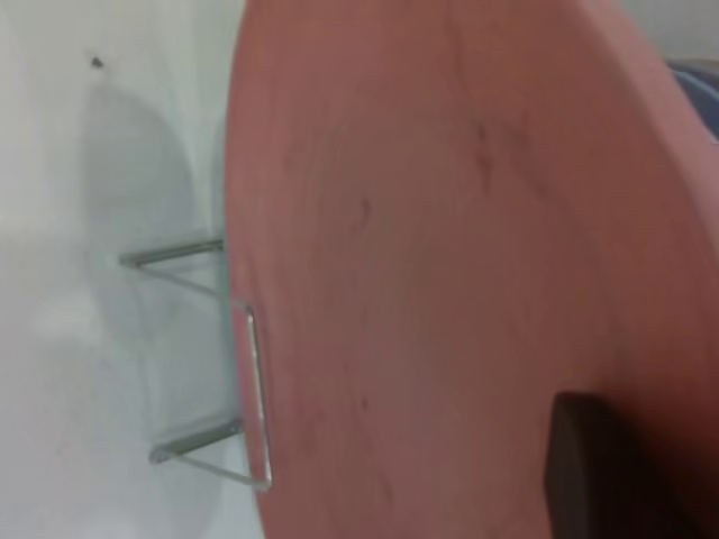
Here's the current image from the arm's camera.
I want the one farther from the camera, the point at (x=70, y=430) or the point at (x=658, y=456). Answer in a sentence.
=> The point at (x=70, y=430) is the more distant one.
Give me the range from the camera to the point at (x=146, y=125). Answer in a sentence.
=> It's roughly 29.9 cm from the lens.
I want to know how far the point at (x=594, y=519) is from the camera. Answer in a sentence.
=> The depth is 8.7 cm.
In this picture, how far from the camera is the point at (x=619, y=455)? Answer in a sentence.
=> The camera is 10.1 cm from the point at (x=619, y=455).
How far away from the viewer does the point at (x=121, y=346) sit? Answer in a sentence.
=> It's roughly 29.3 cm from the lens.
